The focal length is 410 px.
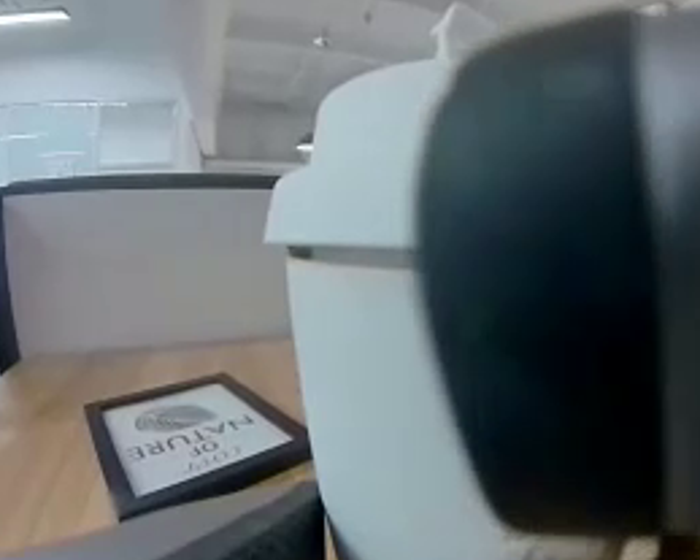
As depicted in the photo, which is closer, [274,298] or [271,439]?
[271,439]

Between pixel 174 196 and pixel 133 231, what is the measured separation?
81mm

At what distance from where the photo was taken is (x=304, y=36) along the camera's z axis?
5.404 meters

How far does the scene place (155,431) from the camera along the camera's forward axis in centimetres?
36.2

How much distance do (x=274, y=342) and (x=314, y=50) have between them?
628.5 cm

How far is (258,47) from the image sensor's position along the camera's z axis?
567.1cm

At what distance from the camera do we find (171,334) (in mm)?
669

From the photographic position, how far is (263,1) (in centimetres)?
455.9

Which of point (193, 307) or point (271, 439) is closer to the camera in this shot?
point (271, 439)

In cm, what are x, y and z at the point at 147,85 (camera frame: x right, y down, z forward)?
(-259.0, -232.2, 488.6)

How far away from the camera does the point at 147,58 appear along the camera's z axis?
15.397 ft

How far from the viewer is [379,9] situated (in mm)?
4712

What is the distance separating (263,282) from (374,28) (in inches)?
221.41

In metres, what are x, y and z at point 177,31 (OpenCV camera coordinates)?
(-1.220, -1.593, 2.547)

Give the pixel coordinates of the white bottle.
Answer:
(406, 420)

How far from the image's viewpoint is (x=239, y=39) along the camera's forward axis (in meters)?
5.433

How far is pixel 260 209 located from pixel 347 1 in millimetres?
5064
